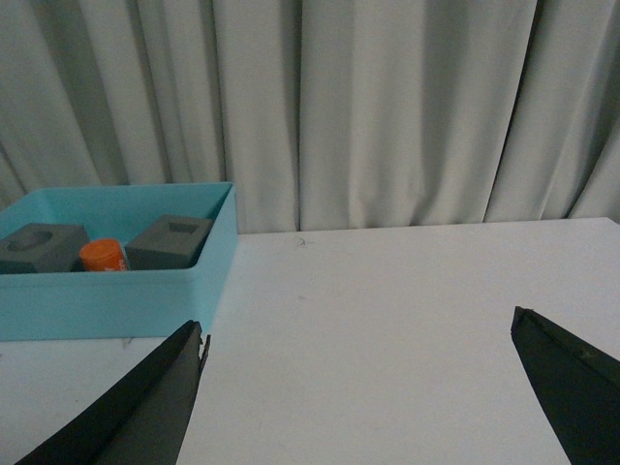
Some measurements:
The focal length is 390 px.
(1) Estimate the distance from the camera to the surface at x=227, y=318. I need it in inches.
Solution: About 19.2 inches.
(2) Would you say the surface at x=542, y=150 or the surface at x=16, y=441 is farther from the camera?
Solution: The surface at x=542, y=150.
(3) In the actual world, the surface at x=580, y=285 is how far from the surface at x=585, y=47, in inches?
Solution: About 12.4 inches.
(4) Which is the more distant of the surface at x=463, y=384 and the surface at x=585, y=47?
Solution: The surface at x=585, y=47.
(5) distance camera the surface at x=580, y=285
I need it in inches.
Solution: About 20.7 inches.
